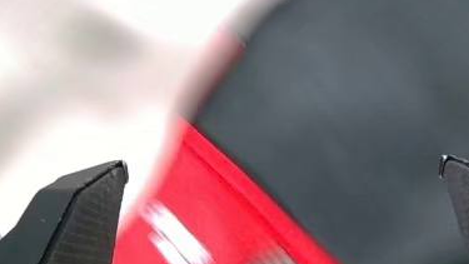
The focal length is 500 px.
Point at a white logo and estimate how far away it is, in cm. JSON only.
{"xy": [178, 245], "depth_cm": 20.9}
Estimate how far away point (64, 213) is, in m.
0.07
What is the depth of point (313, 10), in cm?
24.3
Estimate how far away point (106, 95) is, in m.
0.29
